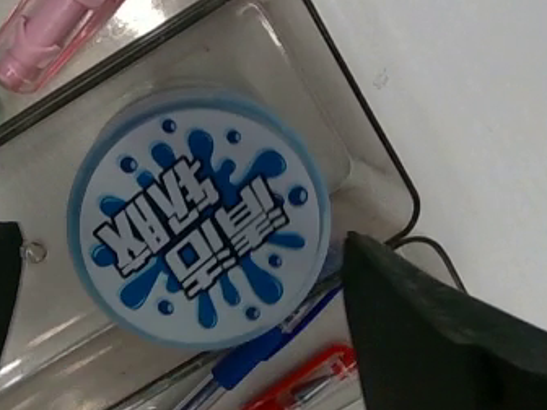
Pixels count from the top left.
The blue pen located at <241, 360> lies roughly 9.6 cm from the fingertips.
